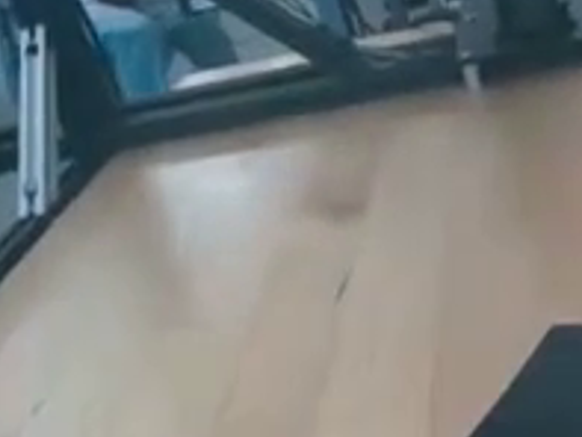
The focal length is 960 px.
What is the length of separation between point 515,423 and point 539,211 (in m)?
0.442

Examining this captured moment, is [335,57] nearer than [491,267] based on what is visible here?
No

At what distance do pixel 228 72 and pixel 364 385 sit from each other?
0.474 metres

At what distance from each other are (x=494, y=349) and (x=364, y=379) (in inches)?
2.24

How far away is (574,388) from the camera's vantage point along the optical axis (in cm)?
8.1

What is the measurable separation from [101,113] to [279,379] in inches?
16.58

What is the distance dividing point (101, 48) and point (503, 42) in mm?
315

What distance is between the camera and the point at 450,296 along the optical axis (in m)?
0.451

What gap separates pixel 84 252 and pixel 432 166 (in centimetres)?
22.2

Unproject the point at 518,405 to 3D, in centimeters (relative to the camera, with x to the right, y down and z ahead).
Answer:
(1.9, 1.6, 7.9)

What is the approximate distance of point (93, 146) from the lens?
2.611 ft

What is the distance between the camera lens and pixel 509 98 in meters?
0.670

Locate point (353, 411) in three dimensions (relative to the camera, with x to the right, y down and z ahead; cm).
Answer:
(2.6, 7.9, 39.3)

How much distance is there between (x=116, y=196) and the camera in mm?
718

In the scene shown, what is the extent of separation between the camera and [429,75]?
2.430 ft

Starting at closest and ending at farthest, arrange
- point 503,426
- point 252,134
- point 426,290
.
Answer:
point 503,426, point 426,290, point 252,134

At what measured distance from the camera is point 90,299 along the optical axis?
0.566 m

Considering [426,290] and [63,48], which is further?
[63,48]

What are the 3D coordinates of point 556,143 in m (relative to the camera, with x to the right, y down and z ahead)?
(0.165, -0.047, 0.577)

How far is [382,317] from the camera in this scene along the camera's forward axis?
0.453 m

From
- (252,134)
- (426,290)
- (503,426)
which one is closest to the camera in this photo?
(503,426)

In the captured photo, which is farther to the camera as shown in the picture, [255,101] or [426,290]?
[255,101]

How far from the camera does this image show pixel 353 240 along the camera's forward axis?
538mm
